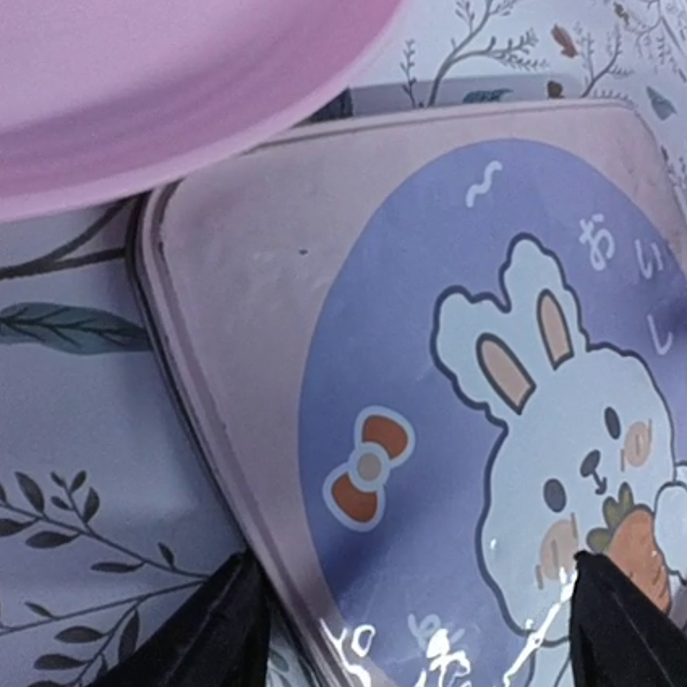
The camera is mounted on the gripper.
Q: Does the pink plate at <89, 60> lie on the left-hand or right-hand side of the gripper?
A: left
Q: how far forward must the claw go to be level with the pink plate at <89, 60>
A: about 3.9 cm
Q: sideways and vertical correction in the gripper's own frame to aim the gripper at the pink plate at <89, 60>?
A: 6.6 cm to the left, then 9.2 cm up
